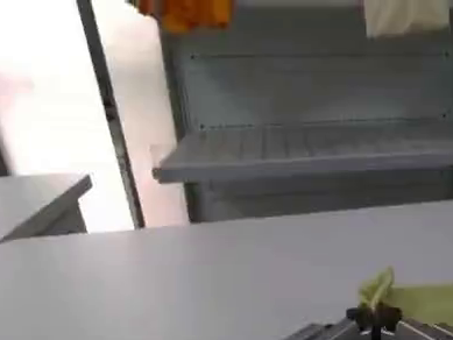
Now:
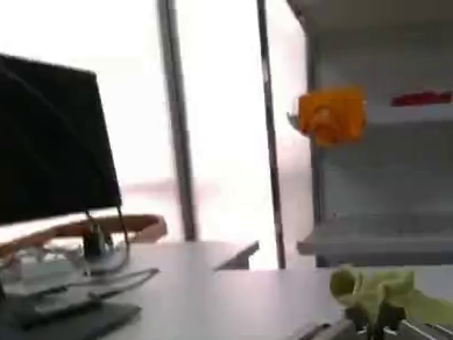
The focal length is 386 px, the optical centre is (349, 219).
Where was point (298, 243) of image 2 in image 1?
[156, 169]
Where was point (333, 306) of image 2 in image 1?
[213, 305]
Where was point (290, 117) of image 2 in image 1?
out of view
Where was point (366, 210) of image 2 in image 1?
[240, 119]
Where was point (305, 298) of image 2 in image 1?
[165, 292]
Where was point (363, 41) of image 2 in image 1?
out of view
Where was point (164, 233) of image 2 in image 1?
out of view
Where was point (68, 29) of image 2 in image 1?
out of view
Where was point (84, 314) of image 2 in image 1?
out of view
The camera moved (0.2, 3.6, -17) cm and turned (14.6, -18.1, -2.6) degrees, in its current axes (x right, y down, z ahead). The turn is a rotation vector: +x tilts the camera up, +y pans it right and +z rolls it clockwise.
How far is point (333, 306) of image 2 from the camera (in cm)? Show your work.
In image 1: (213, 305)
Lens distortion: small
With the camera's turn undone = (213, 305) rotated by (-14.6, 18.1, 2.6) degrees = (328, 404)
Parallax in y = 404 - 306 = 98 px
Pixels from centre = 404 - 219 = 185 px
Depth = (focal length * move down - pixels from centre * move ahead) / parallax = (386 * 3.6 - 185 * (-17)) / 98 = (1389.6 - (-3145)) / 98 = 4534.6 / 98 = 46.3 cm
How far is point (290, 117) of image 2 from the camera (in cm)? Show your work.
In image 1: out of view, so can't triangulate
Depth by eye ~ 109.2 cm
